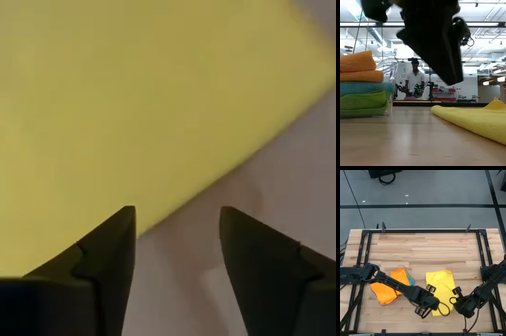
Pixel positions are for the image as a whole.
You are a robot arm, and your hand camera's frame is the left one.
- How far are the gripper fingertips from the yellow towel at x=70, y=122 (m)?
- 0.097 metres
